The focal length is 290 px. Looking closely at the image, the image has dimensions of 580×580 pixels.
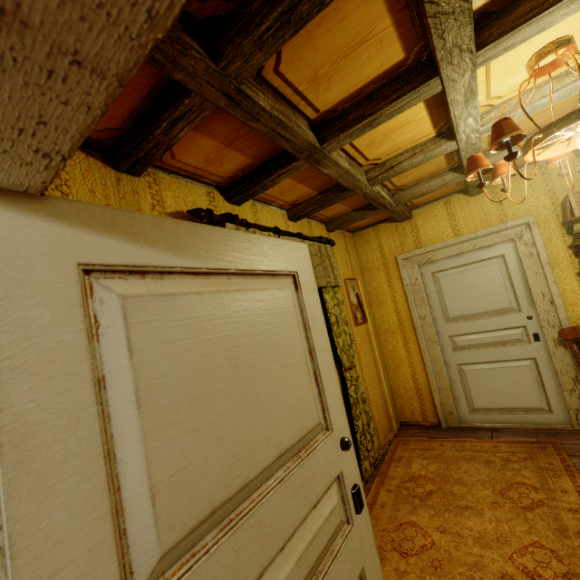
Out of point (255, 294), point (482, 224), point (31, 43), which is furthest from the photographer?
point (482, 224)

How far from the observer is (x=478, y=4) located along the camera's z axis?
1252 mm

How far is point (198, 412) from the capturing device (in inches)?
29.1

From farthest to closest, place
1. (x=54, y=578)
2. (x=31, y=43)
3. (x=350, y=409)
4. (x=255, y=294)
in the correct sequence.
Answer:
(x=350, y=409)
(x=255, y=294)
(x=54, y=578)
(x=31, y=43)

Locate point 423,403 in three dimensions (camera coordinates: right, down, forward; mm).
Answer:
(1828, 1556, 3967)

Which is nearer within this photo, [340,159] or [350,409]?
[340,159]

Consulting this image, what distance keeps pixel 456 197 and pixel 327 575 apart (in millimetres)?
3968

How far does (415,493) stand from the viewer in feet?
8.67

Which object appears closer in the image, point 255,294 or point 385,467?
point 255,294

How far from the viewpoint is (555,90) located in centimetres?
184

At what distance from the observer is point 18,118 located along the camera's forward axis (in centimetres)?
40

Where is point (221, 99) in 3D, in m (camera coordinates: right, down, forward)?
(-0.31, -0.85, 1.29)

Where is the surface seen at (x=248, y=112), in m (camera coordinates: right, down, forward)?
(-0.20, -0.86, 1.41)

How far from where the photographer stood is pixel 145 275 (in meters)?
0.74

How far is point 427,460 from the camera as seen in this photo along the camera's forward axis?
312 cm

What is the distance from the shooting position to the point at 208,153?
1850 millimetres

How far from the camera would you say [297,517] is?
93cm

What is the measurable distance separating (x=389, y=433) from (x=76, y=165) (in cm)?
415

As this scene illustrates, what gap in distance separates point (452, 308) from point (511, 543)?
7.96 feet

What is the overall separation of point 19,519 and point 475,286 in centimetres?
421

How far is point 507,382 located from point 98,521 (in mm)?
4228

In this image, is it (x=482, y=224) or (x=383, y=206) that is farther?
(x=482, y=224)

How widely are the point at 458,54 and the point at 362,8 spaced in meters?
0.52
